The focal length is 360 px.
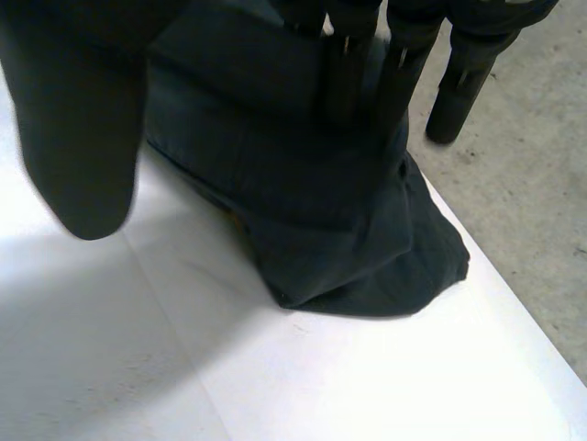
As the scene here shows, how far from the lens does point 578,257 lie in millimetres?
508

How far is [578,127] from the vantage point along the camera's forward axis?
487 mm

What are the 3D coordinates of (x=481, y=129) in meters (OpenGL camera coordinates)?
(0.294, 0.136, -0.554)

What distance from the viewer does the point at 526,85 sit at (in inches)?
20.15

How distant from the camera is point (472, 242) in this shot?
1.865ft

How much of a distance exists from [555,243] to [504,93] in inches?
9.15

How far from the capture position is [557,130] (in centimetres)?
50.0

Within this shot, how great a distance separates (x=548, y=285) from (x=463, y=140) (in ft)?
0.825

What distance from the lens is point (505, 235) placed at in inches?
21.90

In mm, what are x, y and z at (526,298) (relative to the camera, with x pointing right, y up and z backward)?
(364, -124, -553)

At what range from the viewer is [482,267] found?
0.524 meters

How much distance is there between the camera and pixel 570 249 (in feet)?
1.678

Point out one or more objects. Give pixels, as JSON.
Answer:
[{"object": "cloth", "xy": [348, 230]}]

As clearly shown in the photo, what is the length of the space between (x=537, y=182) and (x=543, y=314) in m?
0.200

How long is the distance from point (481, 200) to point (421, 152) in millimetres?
124
